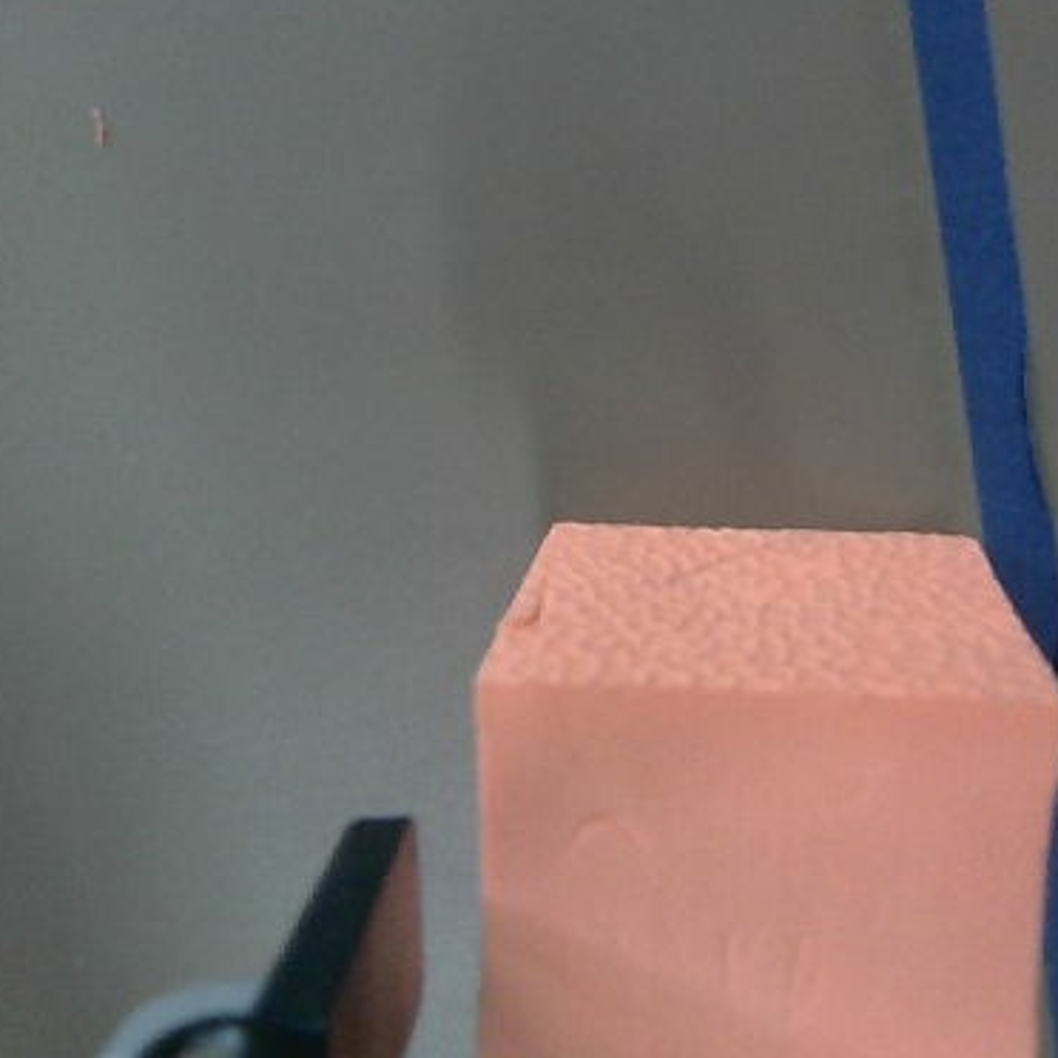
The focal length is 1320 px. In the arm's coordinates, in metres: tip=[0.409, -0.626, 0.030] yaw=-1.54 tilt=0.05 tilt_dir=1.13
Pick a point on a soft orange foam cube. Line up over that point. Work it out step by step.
Soft orange foam cube: pixel (772, 746)
Where the gripper would land: (766, 855)
Error right in the picture ≈ 0.000 m
Error up in the picture ≈ 0.026 m
Picture right, in the arm's axes = (cos(yaw), sin(yaw)) = (cos(-1.54), sin(-1.54)) = (0.031, -1.000)
Picture up, in the arm's axes = (-sin(yaw), cos(yaw)) = (1.000, 0.031)
Move = error right × picture right + error up × picture up = 0.000 × (0.031, -1.000) + 0.026 × (1.000, 0.031) = (0.026, 0.001) m
New position = tip + move = (0.409, -0.626) + (0.026, 0.001) = (0.435, -0.625) m
Distance to move = √(0.026² + 0.001²) = 0.026 m
Lined up before the move (within 0.02 m)? 0.026 ≥ 0.02, so no
